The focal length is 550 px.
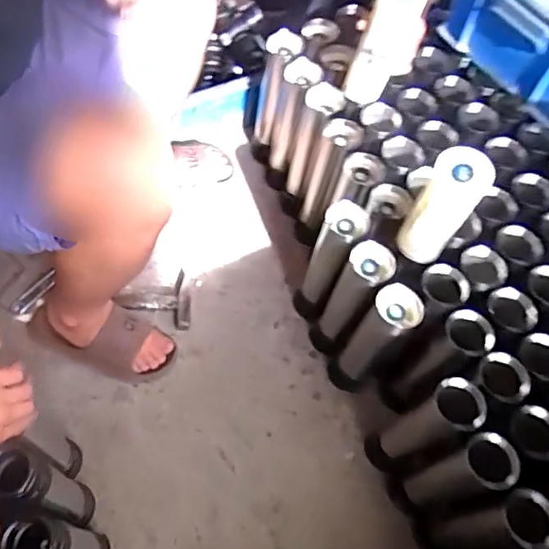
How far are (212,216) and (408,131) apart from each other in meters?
0.42

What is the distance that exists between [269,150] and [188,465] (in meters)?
0.71

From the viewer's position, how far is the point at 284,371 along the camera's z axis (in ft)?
3.41

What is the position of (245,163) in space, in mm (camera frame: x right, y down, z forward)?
(-71, -251, 1275)

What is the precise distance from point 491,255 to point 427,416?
0.850 ft

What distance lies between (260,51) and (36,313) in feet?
2.34

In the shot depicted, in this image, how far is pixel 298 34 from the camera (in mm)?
1052

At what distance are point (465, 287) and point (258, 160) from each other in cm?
62.1

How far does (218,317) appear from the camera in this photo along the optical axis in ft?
3.53

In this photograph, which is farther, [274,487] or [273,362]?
[273,362]

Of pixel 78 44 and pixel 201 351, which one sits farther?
pixel 201 351

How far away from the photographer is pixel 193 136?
4.031 ft

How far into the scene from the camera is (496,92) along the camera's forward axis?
1048 mm

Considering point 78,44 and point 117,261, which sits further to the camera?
point 78,44

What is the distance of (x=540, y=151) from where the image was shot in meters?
0.99

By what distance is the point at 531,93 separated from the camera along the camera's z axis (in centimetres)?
98.9

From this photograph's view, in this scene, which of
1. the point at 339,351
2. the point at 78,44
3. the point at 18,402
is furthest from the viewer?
the point at 339,351

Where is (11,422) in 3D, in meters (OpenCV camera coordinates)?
(-0.290, 0.164, 0.573)

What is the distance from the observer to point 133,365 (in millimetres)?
970

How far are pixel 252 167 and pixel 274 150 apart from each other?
6.5cm

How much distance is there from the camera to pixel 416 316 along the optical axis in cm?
80.7

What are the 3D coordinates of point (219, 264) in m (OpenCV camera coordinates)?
(-0.119, -0.018, 1.149)

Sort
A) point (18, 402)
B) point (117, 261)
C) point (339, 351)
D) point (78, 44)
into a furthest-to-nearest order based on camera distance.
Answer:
point (339, 351), point (78, 44), point (117, 261), point (18, 402)
